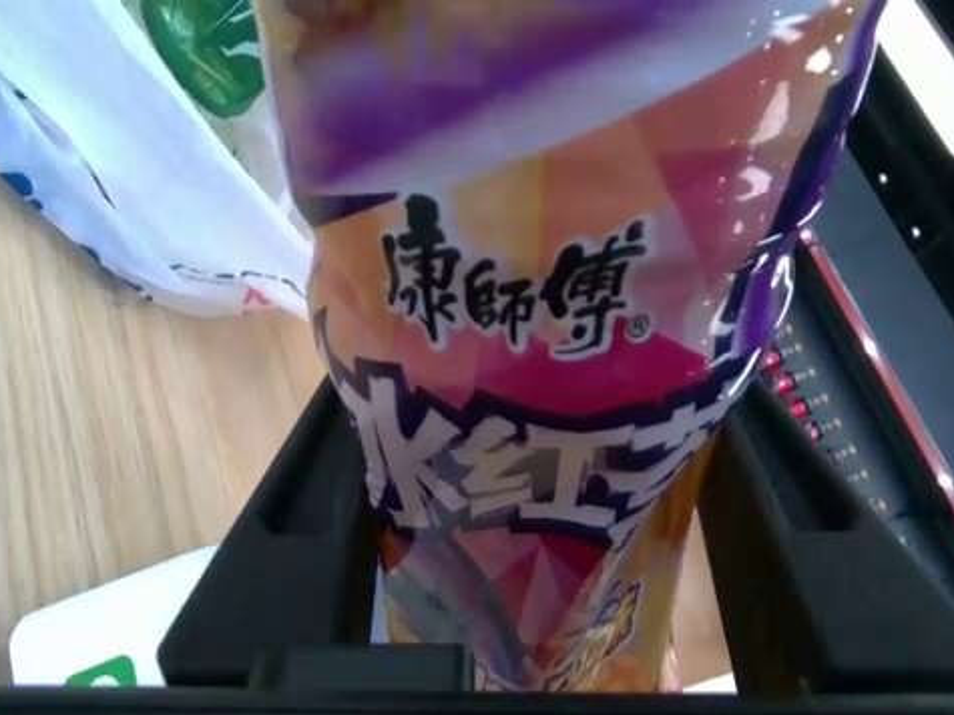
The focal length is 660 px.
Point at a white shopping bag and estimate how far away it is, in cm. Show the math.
Position in the image: (41, 71)
Opposite edges: (32, 204), (170, 75)
Size in pixels = sqrt((170 - 32)^2 + (204 - 75)^2) = 189 px
Real size ≈ 5.9 cm
Distance = focal length * real size / size in pixels = 660 * 5.9 / 189 = 20.6 cm
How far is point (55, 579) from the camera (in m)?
0.165
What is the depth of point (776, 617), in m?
0.074
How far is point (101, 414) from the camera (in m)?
0.202
